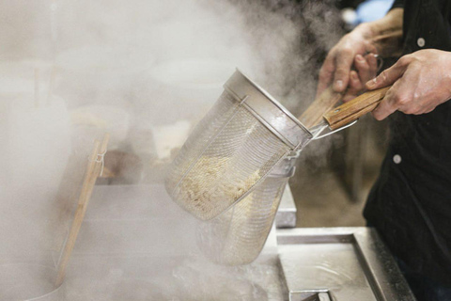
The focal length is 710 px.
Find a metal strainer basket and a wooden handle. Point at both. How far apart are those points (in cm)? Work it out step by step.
Metal strainer basket: pixel (233, 150), depth ≈ 90.3 cm
Wooden handle: pixel (83, 205), depth ≈ 95.0 cm
Offset across the image ≈ 21.5 cm
Depth offset = 95.0 - 90.3 = 4.7 cm
Distance = √(offset across the image² + depth offset²) = √(21.5² + 4.7²) = 22.0 cm
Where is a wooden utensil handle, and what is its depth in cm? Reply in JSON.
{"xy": [354, 108], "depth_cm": 93.0}
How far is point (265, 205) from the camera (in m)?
0.98
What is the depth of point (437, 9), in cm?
114.9
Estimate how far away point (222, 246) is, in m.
1.01
